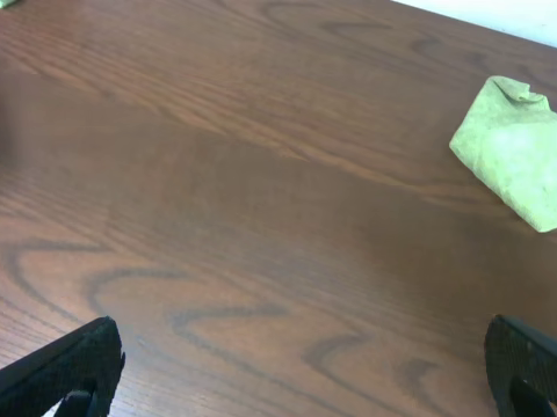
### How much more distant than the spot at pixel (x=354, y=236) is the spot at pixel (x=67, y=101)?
Approximately 6.8 centimeters

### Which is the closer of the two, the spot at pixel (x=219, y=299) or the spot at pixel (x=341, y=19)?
The spot at pixel (x=219, y=299)

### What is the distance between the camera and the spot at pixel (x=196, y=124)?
Approximately 48.2 centimeters

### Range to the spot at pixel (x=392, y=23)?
Approximately 57.7 centimeters

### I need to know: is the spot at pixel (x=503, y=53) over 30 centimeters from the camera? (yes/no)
Yes

